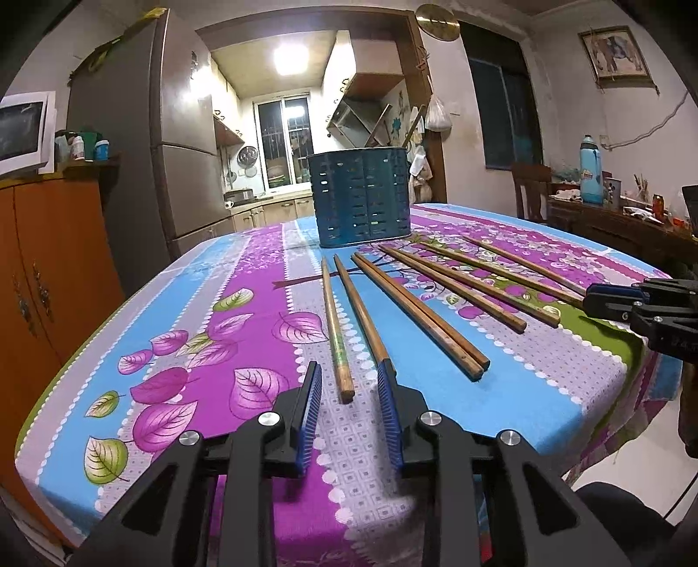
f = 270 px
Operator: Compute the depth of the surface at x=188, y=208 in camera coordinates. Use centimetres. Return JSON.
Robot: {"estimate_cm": 84.7}
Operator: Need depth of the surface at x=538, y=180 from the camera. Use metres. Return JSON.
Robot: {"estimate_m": 1.544}
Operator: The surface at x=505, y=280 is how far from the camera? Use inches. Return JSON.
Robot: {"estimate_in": 8.7}
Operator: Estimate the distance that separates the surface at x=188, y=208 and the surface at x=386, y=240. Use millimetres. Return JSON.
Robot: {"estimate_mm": 839}
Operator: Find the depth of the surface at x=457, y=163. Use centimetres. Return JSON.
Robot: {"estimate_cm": 146.8}
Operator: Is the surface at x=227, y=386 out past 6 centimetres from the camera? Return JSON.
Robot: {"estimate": true}
